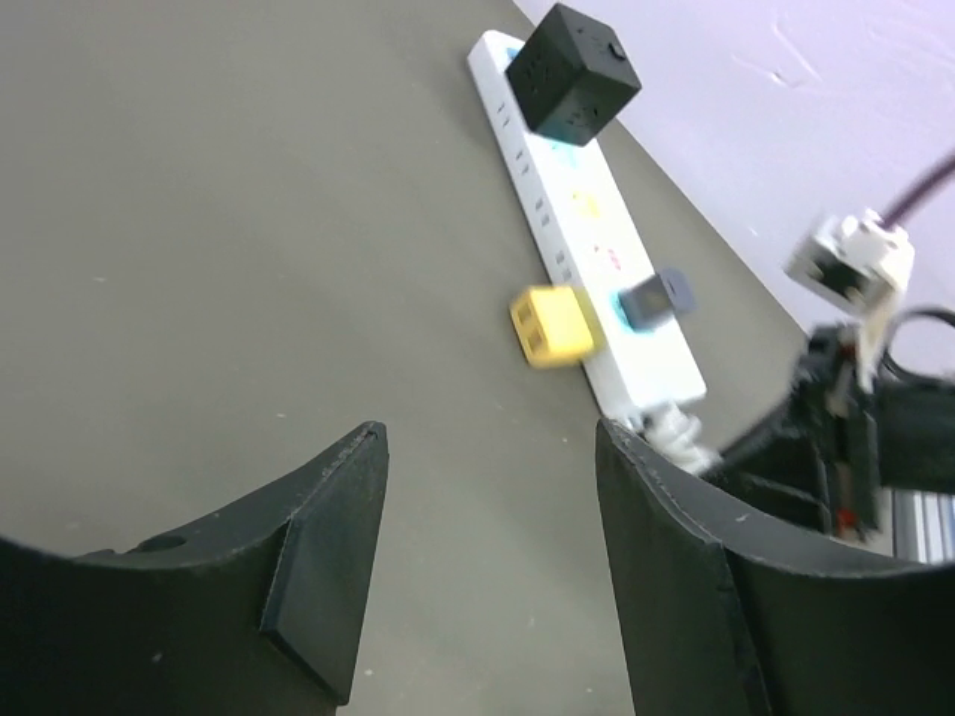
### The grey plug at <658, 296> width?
0.026 m.

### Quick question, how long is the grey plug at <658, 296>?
0.041 m.

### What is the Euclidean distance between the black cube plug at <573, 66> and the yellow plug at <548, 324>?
0.170 m.

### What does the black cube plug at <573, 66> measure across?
0.085 m.

